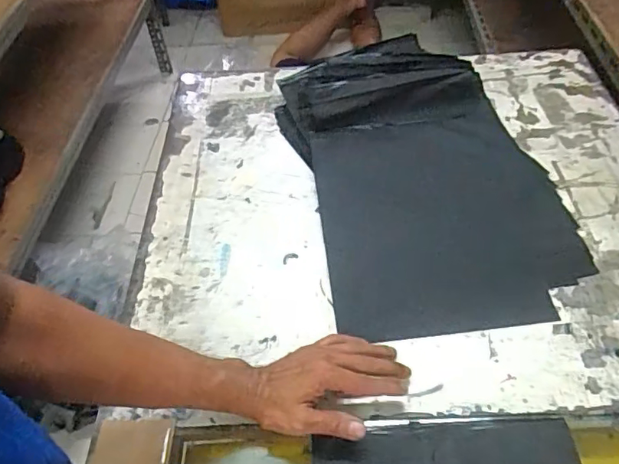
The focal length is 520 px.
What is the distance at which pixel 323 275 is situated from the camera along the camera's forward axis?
635mm

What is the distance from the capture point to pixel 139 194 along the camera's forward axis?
71.57 inches

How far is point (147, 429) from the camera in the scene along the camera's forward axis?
52.9 cm

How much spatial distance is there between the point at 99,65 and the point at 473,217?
1.478 meters

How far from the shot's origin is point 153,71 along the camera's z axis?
2.398 m

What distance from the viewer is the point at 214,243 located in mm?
682

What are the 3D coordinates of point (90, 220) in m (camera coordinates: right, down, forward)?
(-0.724, -0.037, 1.728)

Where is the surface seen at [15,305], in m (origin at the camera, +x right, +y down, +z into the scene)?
(-0.223, 0.056, 0.397)

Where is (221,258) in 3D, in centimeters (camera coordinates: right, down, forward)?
(-11.1, 3.4, 66.3)

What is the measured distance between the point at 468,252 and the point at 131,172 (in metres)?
1.529

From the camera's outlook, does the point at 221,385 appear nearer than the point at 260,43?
Yes

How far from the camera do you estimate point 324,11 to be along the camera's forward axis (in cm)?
217.6

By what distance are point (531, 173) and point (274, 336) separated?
0.418 meters

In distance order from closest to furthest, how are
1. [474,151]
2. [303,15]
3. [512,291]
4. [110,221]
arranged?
[512,291], [474,151], [110,221], [303,15]

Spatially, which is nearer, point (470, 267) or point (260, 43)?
point (470, 267)

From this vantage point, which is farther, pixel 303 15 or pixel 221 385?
pixel 303 15

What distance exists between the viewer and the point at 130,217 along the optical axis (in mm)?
1753

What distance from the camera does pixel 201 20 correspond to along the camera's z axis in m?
2.385

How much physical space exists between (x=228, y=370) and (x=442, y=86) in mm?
536

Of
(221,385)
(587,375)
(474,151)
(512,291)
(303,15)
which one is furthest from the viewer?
(303,15)

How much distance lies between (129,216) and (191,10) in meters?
1.176

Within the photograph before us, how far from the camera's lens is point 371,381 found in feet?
1.688

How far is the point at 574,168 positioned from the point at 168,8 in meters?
2.226
